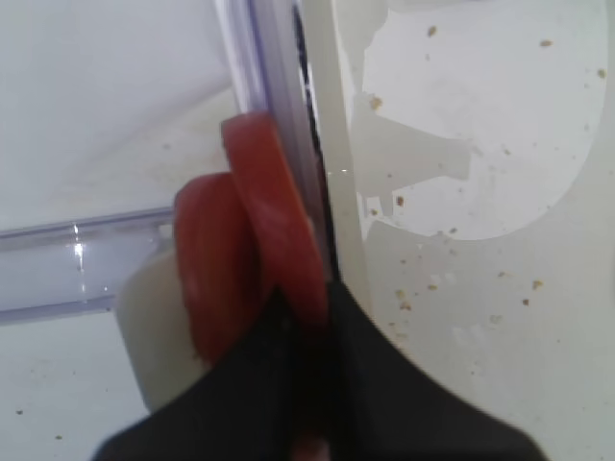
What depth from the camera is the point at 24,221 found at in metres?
0.162

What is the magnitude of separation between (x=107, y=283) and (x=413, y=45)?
13.1 centimetres

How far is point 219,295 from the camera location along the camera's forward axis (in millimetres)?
99

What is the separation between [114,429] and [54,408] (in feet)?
0.083

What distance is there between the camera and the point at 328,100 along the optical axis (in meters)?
0.144

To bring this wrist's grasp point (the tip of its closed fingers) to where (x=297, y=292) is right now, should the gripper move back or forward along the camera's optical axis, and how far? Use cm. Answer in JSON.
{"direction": "back", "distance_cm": 1.9}

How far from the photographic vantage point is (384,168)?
15.1 centimetres

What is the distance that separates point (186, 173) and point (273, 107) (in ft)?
0.119

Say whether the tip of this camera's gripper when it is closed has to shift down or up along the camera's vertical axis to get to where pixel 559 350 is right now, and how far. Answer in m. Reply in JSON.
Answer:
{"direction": "down", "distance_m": 0.023}

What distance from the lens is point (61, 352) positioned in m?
0.182

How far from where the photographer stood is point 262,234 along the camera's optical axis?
0.104 m

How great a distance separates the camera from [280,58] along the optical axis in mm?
141

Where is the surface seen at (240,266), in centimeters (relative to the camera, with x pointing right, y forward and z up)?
(-1.5, 10.6, -1.3)

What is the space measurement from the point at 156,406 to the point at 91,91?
0.095 metres

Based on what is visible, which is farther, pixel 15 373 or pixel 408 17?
pixel 15 373

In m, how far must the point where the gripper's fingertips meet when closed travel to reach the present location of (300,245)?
0.028

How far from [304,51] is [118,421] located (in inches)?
6.37

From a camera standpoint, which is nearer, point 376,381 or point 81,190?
point 376,381

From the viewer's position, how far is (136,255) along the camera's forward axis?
0.166 meters

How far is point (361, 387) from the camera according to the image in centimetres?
7.1

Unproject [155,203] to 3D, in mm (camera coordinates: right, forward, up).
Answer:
(-51, 158, 2)

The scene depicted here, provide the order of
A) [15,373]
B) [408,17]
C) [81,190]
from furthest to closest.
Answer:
[15,373] > [81,190] > [408,17]

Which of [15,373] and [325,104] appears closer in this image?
[325,104]

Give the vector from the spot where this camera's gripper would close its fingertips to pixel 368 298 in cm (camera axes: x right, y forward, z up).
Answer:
(2.0, 4.6, -0.4)

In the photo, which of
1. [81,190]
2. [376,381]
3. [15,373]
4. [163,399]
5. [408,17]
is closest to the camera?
[376,381]

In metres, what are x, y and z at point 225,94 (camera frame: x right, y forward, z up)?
(-0.026, 0.145, 0.035)

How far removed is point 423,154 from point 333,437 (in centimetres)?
8.8
